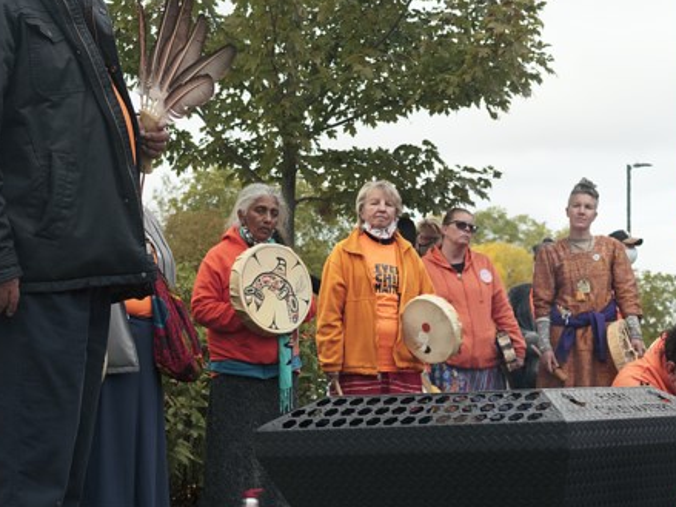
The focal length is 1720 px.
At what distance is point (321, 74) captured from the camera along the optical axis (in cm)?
1456

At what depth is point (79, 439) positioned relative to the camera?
5.14 meters

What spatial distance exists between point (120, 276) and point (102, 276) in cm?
6

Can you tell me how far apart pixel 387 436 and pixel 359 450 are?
0.11 metres

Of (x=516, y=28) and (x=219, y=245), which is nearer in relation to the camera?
(x=219, y=245)

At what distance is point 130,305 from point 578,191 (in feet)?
11.7

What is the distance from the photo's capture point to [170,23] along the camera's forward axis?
678cm

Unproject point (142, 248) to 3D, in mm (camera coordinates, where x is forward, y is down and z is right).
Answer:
(5067, -14, -578)

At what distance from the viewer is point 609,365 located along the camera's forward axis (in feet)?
38.9

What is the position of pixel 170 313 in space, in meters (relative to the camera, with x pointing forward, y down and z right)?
(10.12, 0.35, -0.99)

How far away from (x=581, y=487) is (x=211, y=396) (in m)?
5.23

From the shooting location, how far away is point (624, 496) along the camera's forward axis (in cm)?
585

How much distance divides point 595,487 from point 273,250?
4678mm

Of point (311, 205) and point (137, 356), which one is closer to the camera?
point (137, 356)

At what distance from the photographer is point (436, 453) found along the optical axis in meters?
5.49

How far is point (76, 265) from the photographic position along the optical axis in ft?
16.0

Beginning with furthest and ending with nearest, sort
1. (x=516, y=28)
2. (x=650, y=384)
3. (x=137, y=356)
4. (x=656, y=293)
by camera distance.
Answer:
(x=656, y=293) → (x=516, y=28) → (x=137, y=356) → (x=650, y=384)

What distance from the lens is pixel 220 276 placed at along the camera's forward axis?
10.1 meters

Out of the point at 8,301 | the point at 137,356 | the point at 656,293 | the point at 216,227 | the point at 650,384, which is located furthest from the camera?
the point at 656,293

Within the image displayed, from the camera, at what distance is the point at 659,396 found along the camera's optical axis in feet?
20.9

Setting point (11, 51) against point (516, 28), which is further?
point (516, 28)

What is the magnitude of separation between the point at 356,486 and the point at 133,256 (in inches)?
48.8

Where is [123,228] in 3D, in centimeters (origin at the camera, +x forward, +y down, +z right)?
(498, -7, -62)
